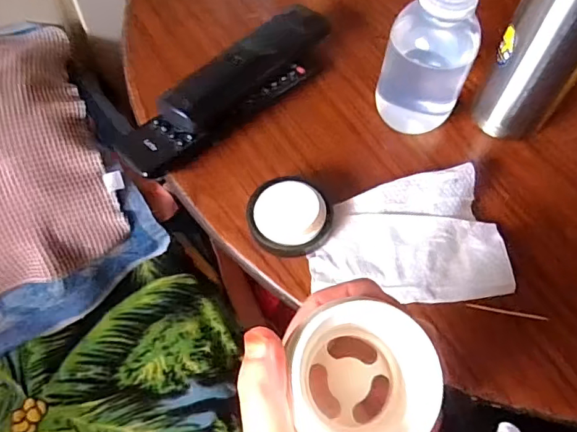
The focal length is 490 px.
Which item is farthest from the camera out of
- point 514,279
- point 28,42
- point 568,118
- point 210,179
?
point 28,42

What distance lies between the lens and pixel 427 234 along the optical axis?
375 millimetres

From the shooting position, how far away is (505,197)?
15.95 inches

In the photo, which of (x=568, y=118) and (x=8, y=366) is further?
(x=8, y=366)

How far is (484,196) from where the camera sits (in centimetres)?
40.7

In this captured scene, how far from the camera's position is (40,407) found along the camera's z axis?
560 millimetres

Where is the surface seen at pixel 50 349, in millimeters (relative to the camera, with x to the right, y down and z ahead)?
(-291, 164, 599)

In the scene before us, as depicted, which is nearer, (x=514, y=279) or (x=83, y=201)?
(x=514, y=279)

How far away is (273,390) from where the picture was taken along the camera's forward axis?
189 millimetres

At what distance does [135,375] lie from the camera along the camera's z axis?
591 mm

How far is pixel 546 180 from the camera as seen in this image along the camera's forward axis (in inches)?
16.39

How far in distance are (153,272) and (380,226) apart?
1.218 feet

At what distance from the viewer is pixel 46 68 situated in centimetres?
61.7

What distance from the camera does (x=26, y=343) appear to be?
1.970 feet

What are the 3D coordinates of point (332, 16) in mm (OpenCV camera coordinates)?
(48, -216, 528)

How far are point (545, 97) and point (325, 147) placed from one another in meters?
0.184

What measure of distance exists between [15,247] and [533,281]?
20.62 inches

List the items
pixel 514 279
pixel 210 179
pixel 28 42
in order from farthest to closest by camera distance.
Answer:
pixel 28 42
pixel 210 179
pixel 514 279

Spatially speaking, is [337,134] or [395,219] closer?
[395,219]

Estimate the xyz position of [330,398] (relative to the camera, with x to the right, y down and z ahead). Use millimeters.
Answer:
(18, 81, 216)

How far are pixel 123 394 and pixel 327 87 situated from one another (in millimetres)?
426

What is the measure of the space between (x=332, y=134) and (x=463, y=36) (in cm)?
13.0

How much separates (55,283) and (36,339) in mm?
88
